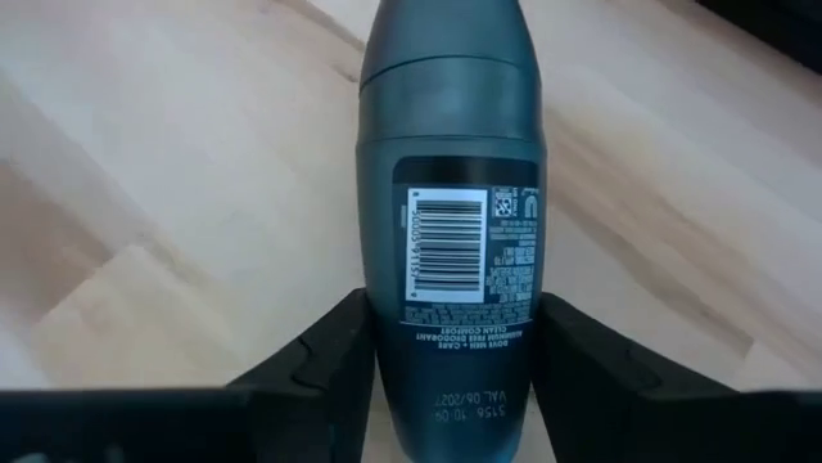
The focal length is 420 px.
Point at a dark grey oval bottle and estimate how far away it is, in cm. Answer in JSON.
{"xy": [452, 142], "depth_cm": 8.2}
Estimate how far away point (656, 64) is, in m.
0.14
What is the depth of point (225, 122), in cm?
13.5
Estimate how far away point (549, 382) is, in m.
0.09
